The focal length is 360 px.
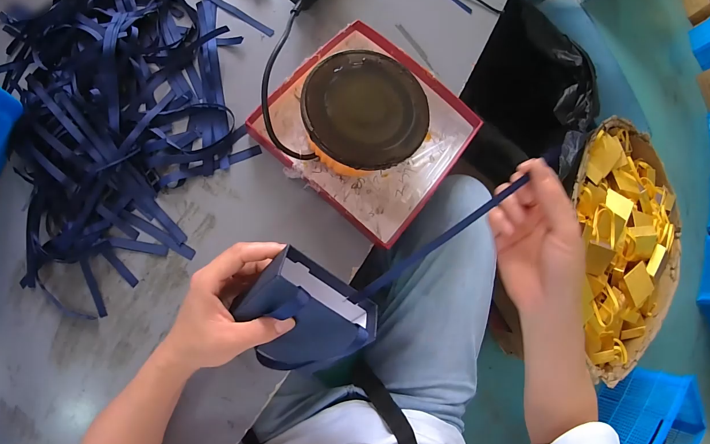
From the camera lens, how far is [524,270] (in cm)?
25.7

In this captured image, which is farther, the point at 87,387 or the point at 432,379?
the point at 432,379

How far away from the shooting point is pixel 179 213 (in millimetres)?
327

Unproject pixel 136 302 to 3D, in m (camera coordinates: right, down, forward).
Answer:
(-0.222, 0.083, 0.308)

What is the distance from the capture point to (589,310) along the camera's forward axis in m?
0.778

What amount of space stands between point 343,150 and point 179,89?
20.5cm

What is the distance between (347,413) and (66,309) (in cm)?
34.8

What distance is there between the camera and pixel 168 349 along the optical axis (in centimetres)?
24.5

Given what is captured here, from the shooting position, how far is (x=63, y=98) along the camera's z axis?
0.923 ft

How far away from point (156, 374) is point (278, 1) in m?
0.438

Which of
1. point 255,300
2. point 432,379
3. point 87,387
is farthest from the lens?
point 432,379

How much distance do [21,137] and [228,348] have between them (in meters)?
0.359

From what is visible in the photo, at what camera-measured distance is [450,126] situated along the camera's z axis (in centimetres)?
39.7

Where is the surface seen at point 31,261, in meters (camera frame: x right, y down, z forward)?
(-0.357, 0.041, 0.272)

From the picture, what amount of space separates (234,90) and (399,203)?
21.6 centimetres

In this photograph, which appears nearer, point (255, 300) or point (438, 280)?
point (255, 300)

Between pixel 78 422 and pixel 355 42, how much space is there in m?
0.574

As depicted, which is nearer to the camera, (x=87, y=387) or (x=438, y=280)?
(x=87, y=387)

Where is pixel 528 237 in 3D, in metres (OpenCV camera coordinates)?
(0.146, 0.011, 0.273)

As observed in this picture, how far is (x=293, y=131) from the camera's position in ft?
1.189

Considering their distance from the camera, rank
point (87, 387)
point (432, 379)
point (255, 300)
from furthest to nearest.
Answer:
point (432, 379)
point (87, 387)
point (255, 300)

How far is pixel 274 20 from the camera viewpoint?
0.379 meters

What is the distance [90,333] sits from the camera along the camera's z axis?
286 millimetres
